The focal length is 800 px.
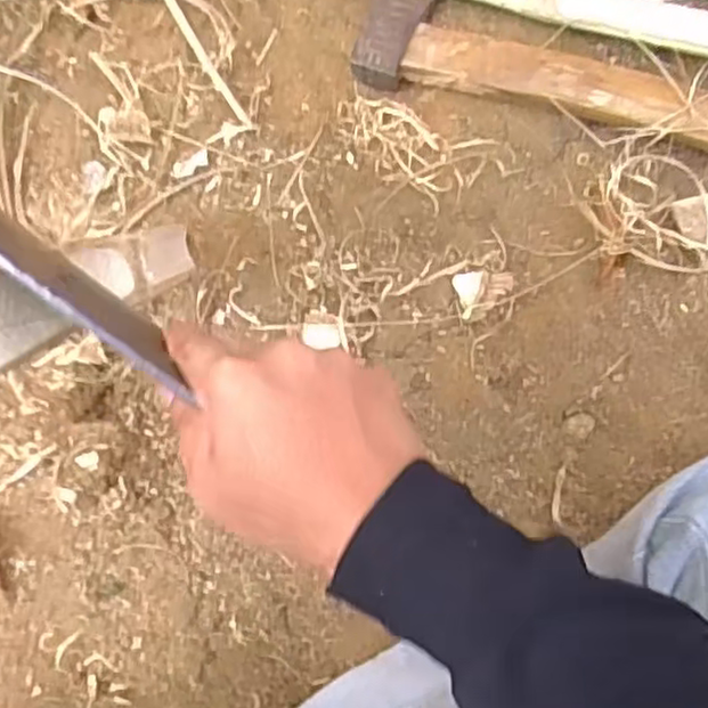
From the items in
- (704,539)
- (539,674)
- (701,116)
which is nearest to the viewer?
(539,674)

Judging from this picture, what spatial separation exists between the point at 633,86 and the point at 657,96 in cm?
1.6

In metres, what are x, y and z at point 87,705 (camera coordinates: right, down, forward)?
(-0.175, 0.231, 0.522)

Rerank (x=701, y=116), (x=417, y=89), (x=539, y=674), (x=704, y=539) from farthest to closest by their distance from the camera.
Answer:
(x=417, y=89)
(x=701, y=116)
(x=704, y=539)
(x=539, y=674)

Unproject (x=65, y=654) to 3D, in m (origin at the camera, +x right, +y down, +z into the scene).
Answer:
(-0.190, 0.198, 0.524)

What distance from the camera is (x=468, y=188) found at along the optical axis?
507 mm

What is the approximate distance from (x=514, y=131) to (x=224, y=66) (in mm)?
192

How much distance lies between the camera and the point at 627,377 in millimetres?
493

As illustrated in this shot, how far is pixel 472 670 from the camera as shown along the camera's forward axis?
0.276 metres

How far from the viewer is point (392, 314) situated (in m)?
0.513

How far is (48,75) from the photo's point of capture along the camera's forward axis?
1.844 ft

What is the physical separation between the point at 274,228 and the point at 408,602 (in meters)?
0.301

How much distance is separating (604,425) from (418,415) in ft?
0.377

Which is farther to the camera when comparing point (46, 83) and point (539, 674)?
point (46, 83)

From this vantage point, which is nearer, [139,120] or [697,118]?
[697,118]

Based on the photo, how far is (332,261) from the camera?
20.43 inches

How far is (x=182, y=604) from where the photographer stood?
52.1cm

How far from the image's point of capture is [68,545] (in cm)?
53.5

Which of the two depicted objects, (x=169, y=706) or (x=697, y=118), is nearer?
(x=697, y=118)

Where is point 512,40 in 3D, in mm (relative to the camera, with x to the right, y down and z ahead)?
(99, -196, 509)

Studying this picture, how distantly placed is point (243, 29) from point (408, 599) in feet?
1.325

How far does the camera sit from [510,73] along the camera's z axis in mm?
493

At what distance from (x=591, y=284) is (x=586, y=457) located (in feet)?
0.353
